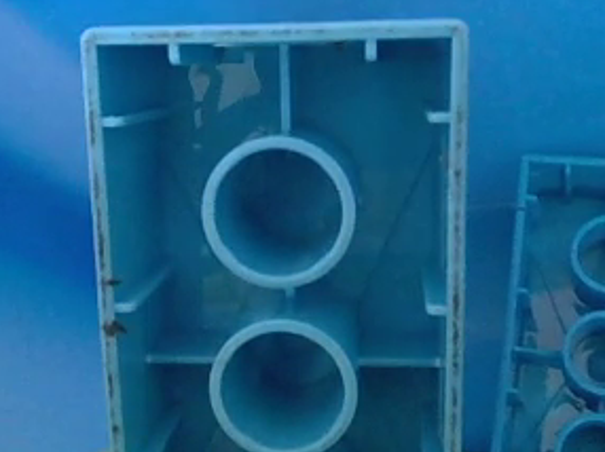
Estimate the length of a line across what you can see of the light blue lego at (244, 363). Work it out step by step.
True size ≈ 3.3 cm
Edges: (106, 363), (460, 363)
Size in the image = 460 − 106 = 354 px
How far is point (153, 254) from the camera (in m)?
0.09
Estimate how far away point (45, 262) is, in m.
0.11
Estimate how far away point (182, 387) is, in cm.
8.8
